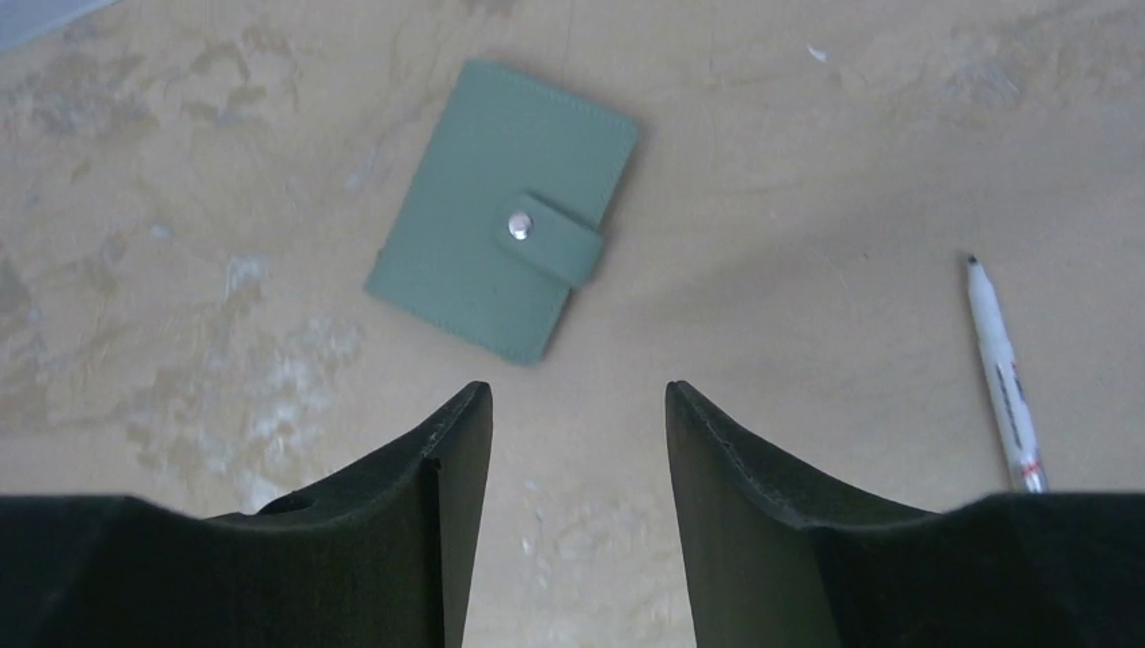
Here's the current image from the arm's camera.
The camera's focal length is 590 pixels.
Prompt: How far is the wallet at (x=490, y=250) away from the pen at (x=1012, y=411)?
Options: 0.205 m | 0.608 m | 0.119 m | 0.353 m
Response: 0.205 m

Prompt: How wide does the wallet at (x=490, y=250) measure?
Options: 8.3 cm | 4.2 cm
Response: 8.3 cm

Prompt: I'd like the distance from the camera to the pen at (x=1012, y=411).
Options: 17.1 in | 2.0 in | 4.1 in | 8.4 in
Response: 8.4 in

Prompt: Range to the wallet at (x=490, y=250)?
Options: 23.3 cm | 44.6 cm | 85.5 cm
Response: 23.3 cm

